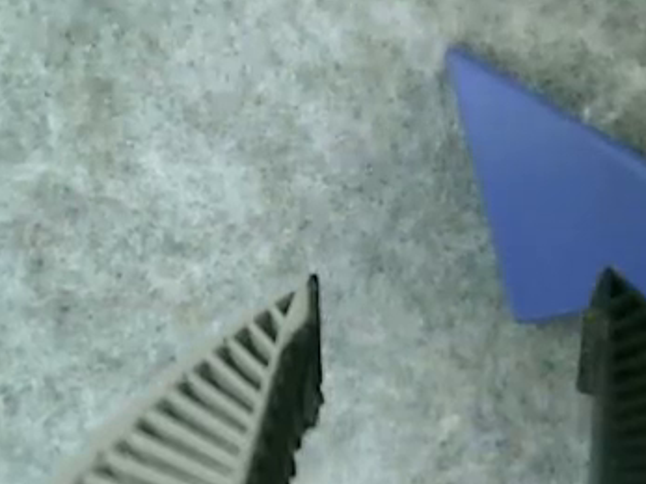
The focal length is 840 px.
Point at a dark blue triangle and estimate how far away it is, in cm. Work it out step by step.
Location: (576, 205)
Edge pixels: (539, 318), (636, 155)
Span in the image = √((636 − 539)² + (318 − 155)²) = 190 px
Real span ≈ 3.1 cm
Depth = focal length × real span / span in the image = 840 × 3.1 / 190 = 13.7 cm
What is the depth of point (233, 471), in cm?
8.8
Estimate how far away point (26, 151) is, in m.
0.154
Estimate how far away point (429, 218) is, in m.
0.152
